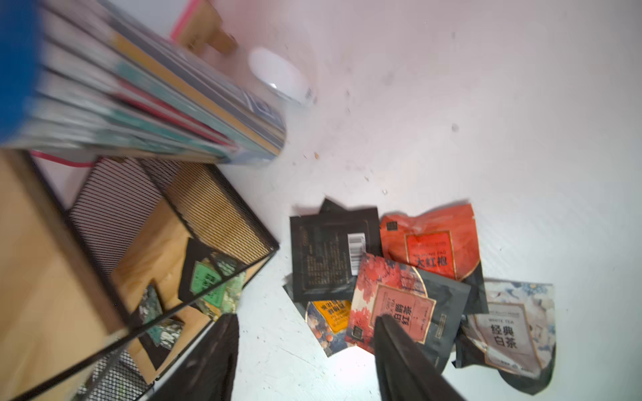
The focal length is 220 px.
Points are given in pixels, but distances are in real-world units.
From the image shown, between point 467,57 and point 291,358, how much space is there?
34.0 centimetres

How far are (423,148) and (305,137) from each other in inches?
4.65

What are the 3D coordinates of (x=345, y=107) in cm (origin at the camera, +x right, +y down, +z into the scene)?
(3.3, -8.9, 22.9)

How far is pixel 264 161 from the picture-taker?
24.3 cm

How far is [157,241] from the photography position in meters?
0.304

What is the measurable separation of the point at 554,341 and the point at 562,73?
0.203m

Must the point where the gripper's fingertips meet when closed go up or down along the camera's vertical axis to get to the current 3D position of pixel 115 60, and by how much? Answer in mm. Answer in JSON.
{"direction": "up", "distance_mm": 101}

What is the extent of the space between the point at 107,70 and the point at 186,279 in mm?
259

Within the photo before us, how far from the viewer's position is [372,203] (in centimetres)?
22.7

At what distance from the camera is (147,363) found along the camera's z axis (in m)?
0.317

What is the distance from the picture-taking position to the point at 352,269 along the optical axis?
217 mm

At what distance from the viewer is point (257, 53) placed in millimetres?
192

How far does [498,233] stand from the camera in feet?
0.641

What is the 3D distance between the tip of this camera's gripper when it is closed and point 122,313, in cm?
9.8

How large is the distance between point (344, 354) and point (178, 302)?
8.64 inches

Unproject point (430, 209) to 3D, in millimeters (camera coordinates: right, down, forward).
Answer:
(110, 7, 211)

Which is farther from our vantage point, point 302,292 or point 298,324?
point 298,324

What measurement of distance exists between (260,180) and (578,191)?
0.937 feet

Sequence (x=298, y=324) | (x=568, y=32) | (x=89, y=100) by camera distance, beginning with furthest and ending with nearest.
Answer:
(x=298, y=324) → (x=568, y=32) → (x=89, y=100)

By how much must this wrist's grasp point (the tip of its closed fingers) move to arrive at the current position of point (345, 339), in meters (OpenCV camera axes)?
(0.031, 0.073, 0.120)

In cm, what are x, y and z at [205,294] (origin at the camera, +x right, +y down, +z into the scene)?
(-12.0, 9.7, 25.0)

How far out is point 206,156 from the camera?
6.67 inches

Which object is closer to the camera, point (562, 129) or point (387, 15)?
point (562, 129)

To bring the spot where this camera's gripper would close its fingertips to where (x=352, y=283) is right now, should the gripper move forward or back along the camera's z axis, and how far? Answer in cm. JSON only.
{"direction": "forward", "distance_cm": 12.2}

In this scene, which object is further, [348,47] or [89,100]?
[348,47]

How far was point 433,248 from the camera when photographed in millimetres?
201

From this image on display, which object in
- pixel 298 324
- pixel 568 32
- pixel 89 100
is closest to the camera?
pixel 89 100
